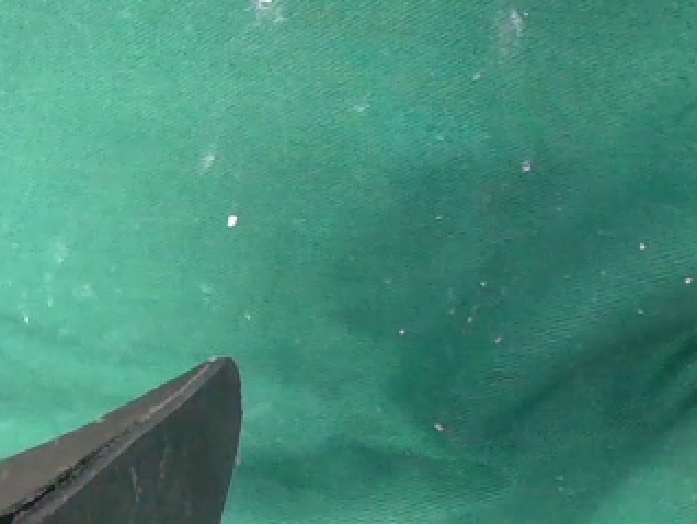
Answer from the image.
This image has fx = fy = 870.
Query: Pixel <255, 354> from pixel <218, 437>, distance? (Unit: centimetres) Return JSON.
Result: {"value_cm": 4}
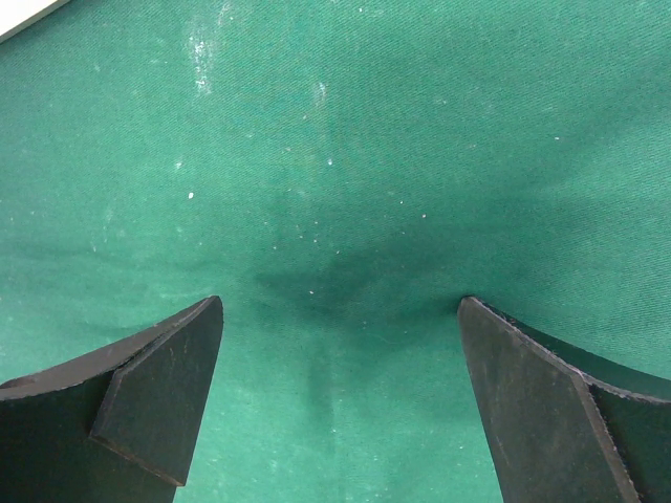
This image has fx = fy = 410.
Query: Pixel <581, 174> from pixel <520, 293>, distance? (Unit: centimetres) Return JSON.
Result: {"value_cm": 4}
